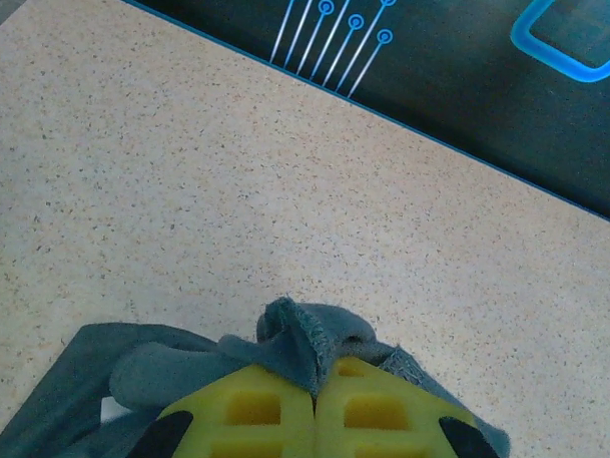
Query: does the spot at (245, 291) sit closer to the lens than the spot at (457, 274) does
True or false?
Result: true
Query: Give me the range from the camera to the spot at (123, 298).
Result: 30.7 cm
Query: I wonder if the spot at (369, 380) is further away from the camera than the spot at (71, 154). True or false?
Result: false
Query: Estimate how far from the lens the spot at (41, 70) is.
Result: 36.7 cm
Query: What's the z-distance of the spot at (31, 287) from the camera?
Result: 28.8 cm
